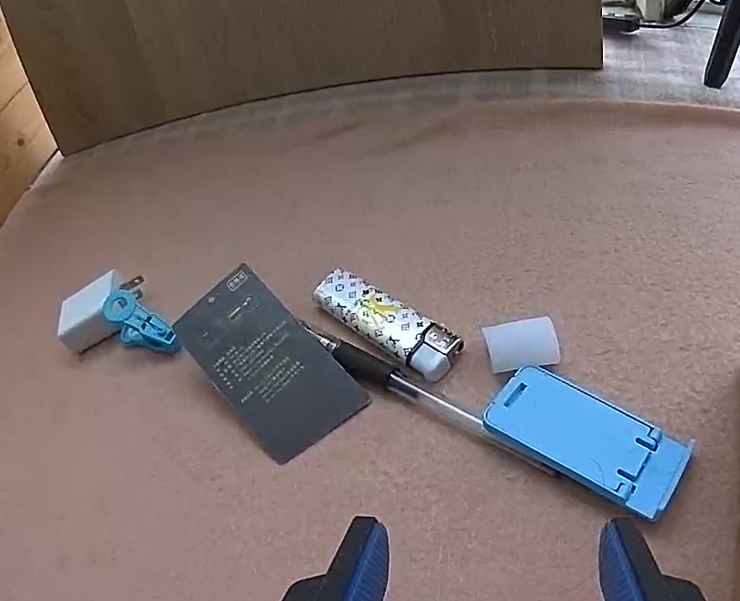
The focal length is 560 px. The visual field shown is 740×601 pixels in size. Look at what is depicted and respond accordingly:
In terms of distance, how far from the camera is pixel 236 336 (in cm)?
26.4

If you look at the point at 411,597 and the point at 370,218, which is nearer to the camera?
the point at 411,597

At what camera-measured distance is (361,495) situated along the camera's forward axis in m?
0.216

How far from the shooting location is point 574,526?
18.1 cm

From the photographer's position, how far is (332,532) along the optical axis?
0.209 meters

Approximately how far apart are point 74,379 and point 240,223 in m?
0.144

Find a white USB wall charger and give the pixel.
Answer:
[90, 316]

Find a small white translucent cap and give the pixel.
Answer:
[520, 342]

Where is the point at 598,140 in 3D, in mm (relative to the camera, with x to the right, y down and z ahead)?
(129, -98, 300)

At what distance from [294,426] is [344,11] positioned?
0.306 m

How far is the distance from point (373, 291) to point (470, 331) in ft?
0.164

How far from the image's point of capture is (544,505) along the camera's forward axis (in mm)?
189

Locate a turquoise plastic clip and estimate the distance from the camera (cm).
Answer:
(139, 320), 29.6 cm

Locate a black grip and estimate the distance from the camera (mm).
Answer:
(389, 382), 236 mm

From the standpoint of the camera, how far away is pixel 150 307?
0.331m

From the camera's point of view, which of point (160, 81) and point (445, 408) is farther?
point (160, 81)

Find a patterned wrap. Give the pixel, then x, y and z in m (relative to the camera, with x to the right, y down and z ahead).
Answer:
(385, 320), at (0.007, 0.009, 0.251)

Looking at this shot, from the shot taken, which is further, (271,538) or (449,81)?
(449,81)

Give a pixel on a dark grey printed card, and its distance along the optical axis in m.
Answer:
(271, 359), 0.256 m

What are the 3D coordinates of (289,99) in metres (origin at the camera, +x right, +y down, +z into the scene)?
(-0.072, -0.166, 0.441)

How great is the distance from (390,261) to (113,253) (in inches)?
8.87

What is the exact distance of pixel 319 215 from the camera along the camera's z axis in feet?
1.077

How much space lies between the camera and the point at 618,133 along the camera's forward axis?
30.0cm
